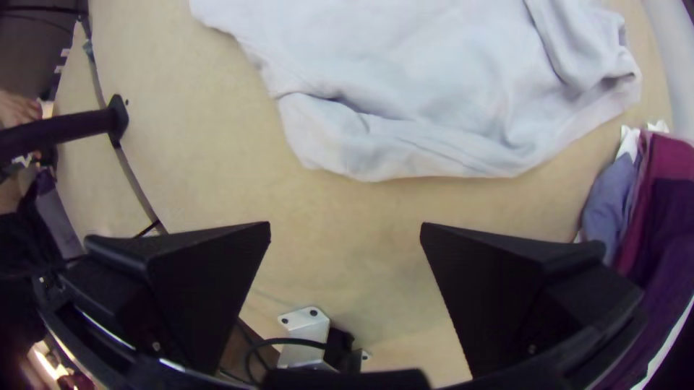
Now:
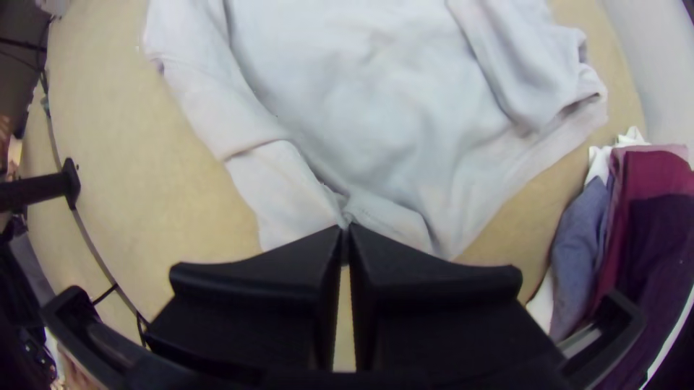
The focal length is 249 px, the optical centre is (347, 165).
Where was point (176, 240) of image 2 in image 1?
[239, 168]
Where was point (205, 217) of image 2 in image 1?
[277, 142]
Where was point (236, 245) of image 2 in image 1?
[306, 171]
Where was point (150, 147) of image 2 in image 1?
[220, 76]
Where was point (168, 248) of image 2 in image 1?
[225, 178]
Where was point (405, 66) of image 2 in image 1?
[475, 20]
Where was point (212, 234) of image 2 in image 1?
[282, 160]
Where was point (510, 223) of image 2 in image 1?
[552, 177]
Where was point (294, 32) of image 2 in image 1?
out of view
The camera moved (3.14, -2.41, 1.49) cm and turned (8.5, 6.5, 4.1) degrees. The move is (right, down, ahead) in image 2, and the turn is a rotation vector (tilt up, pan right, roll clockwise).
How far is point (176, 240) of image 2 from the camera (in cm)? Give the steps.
Same point in image 1: (239, 168)
Lens distortion: too large to triangulate
Depth by eye ≈ 15.9 cm
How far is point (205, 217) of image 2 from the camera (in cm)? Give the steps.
Same point in image 1: (277, 142)
Lens distortion: too large to triangulate
Depth by eye ≈ 15.9 cm
